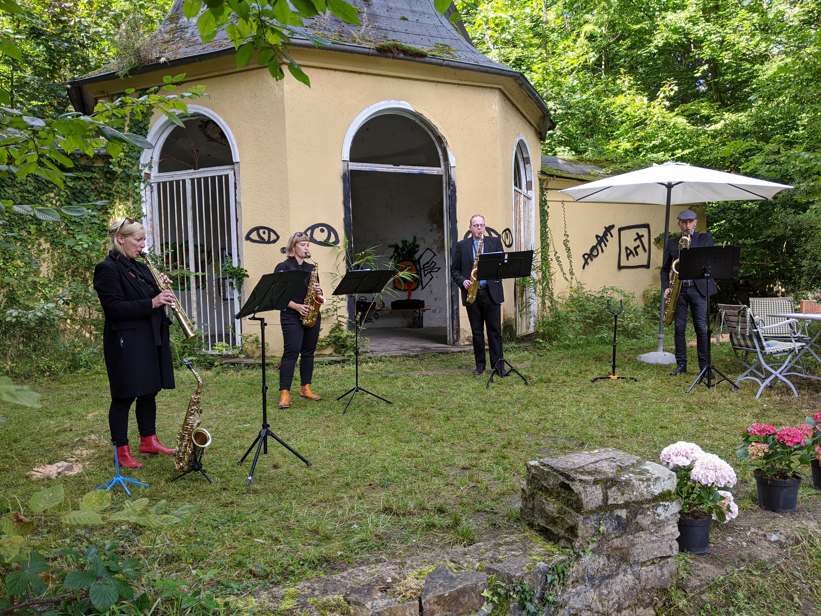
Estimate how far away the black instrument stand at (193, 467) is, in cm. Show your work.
Opposite edges: (168, 482), (213, 482)
Physical size: about 32.5 cm
Apparent size = 213 - 168 = 45 px
Focal length: about 570 px
Distance = focal length * physical size / apparent size = 570 * 32.5 / 45 = 411.7 cm
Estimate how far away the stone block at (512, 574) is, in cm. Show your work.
Opposite edges: (484, 566), (545, 581)
Physical size: about 29.3 cm
Apparent size = sqrt((545 - 484)^2 + (581 - 566)^2) = 63 px
Distance = focal length * physical size / apparent size = 570 * 29.3 / 63 = 265.1 cm
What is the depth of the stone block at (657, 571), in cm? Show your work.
Opposite edges: (639, 582), (676, 569)
Physical size: about 20.8 cm
Apparent size = sqrt((676 - 639)^2 + (582 - 569)^2) = 39 px
Distance = focal length * physical size / apparent size = 570 * 20.8 / 39 = 304.0 cm
